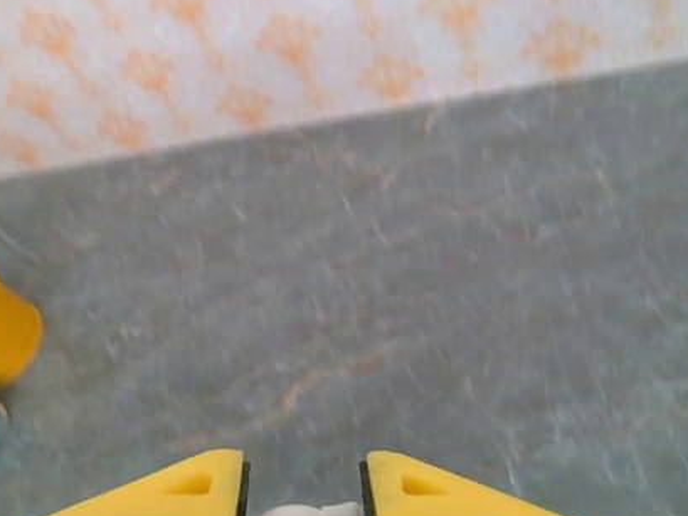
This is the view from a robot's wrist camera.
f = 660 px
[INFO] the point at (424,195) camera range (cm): 53.8
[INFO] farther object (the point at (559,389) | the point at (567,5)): point at (567,5)
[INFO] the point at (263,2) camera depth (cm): 52.4
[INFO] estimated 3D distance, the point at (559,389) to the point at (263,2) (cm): 36.7
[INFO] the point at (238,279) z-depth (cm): 55.2
